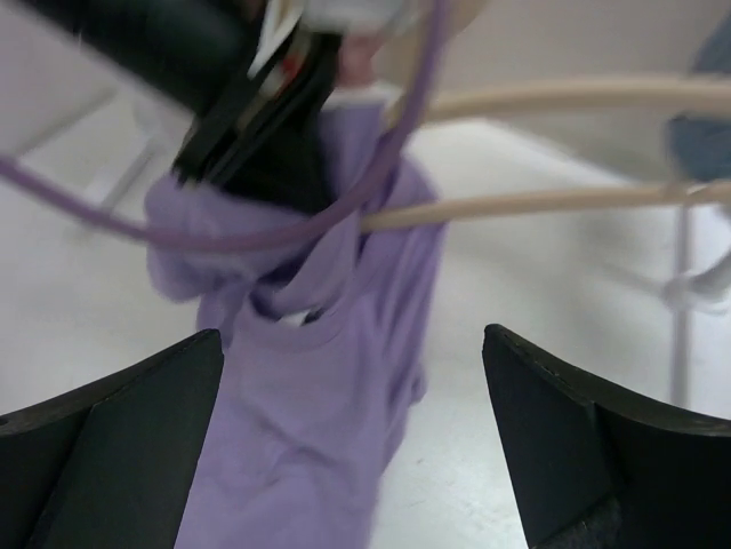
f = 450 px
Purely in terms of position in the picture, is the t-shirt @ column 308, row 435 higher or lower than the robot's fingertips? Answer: Lower
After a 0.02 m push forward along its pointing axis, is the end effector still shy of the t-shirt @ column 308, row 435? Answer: Yes
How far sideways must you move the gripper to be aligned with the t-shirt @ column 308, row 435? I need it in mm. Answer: Left by 41 mm
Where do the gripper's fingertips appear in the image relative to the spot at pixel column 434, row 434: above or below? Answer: Above
